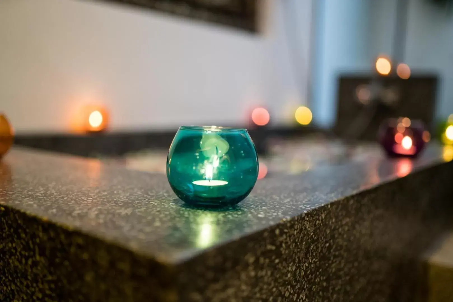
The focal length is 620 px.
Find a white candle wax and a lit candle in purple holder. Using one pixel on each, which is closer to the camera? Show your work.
White candle wax: pixel (209, 182), depth: about 61.2 cm
Lit candle in purple holder: pixel (403, 136), depth: about 109.7 cm
Depths: 61.2 < 109.7
Closer to the camera: white candle wax
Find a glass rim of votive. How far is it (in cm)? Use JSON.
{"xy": [213, 129], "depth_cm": 62.1}
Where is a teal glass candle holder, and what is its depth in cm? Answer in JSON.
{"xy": [212, 165], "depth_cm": 61.0}
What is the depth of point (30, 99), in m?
1.245
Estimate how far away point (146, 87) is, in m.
1.508
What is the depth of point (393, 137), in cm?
111.1
